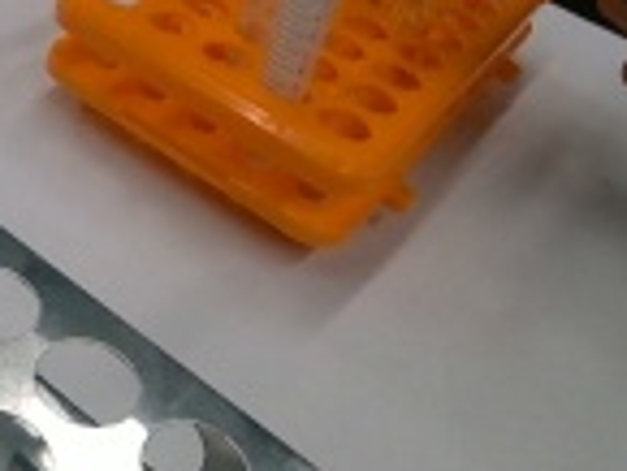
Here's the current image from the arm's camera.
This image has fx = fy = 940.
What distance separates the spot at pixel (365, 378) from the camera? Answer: around 11.7 inches
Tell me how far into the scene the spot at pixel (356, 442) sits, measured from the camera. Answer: around 10.9 inches
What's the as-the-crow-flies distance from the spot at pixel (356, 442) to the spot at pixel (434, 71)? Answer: around 5.5 inches
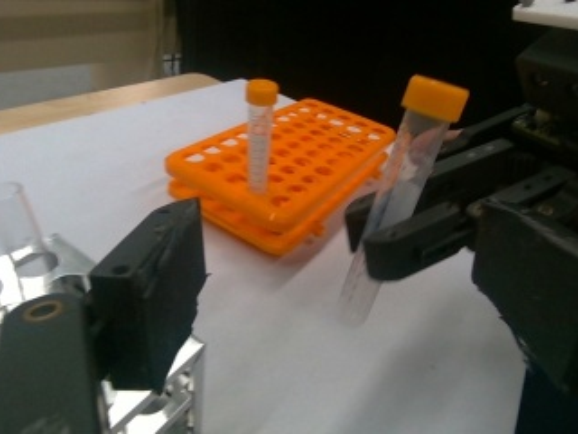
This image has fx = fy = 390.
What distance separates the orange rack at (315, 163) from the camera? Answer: around 13.8 inches
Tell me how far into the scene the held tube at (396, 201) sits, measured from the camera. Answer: around 6.1 inches
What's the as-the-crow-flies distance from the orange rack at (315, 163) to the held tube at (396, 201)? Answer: around 7.9 inches
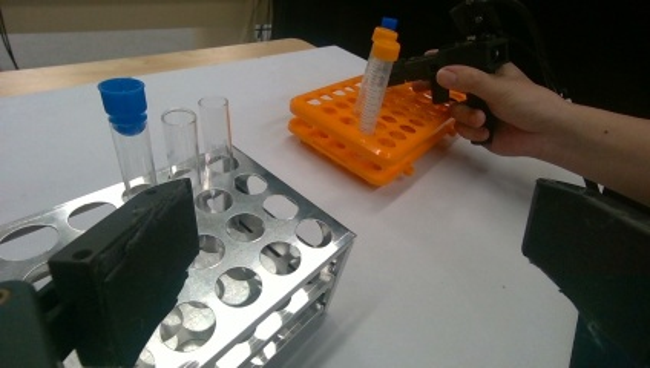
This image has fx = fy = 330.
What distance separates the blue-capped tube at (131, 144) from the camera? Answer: around 5.6 inches
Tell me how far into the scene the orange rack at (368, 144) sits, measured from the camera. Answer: around 11.6 inches
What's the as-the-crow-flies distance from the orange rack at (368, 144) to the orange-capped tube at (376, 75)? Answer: around 2.3 inches
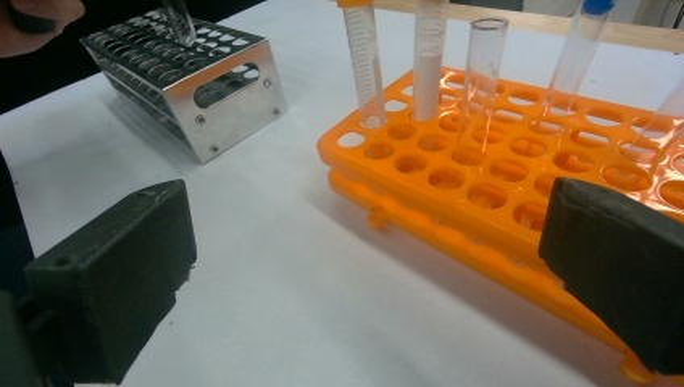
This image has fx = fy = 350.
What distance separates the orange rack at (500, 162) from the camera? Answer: around 7.3 inches
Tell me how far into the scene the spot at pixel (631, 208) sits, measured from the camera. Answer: around 2.6 inches
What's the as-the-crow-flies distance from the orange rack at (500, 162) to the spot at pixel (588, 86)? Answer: around 7.3 inches
